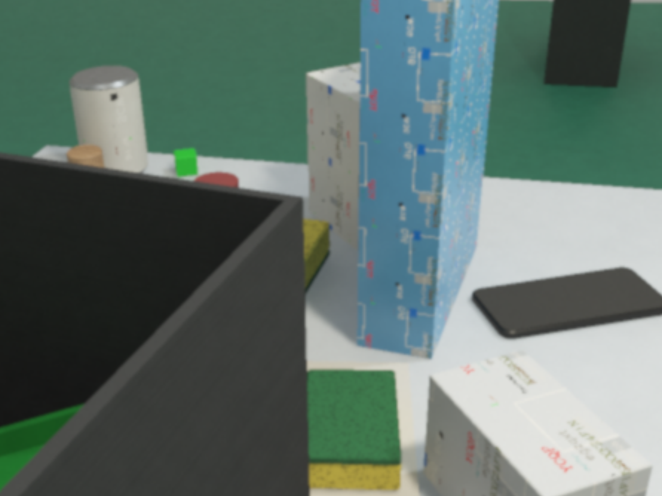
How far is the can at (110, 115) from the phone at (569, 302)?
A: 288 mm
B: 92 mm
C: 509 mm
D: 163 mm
C
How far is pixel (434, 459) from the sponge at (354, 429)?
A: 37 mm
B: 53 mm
B
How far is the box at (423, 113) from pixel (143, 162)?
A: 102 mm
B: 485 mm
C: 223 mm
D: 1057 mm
B
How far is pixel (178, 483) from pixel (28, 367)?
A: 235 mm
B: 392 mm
A
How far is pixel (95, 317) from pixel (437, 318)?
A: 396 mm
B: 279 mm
B
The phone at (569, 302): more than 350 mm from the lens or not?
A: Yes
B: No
A
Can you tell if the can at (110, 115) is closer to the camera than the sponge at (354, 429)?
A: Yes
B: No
B
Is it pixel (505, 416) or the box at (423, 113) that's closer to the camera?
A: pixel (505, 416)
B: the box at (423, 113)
A
